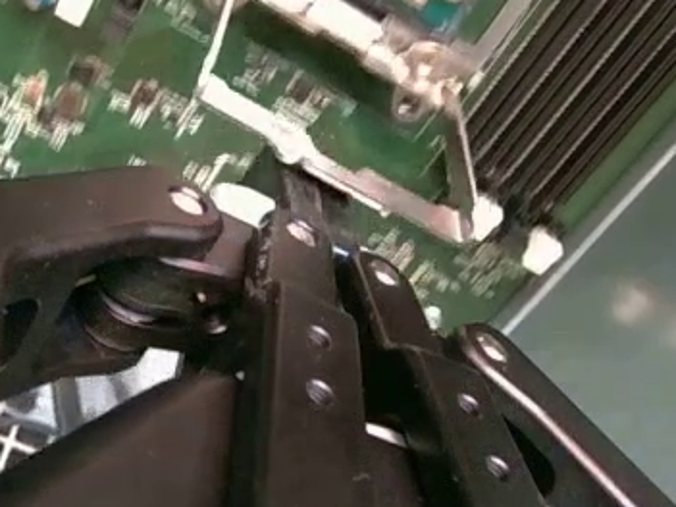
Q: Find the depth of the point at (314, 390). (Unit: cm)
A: approximately 8.5 cm
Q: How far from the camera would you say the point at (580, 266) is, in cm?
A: approximately 22.6 cm
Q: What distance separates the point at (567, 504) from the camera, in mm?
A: approximately 107 mm
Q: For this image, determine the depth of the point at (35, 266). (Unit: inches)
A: approximately 3.3 in
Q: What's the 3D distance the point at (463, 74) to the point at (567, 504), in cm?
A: approximately 12.4 cm
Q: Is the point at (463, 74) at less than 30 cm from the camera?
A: yes
